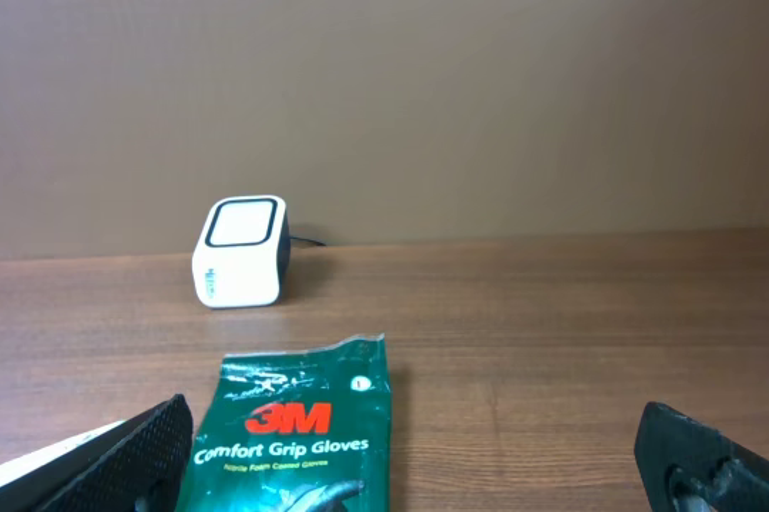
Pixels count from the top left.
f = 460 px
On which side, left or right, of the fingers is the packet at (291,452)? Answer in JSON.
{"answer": "left"}

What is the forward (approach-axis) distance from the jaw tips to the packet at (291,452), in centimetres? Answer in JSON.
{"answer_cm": 14.3}

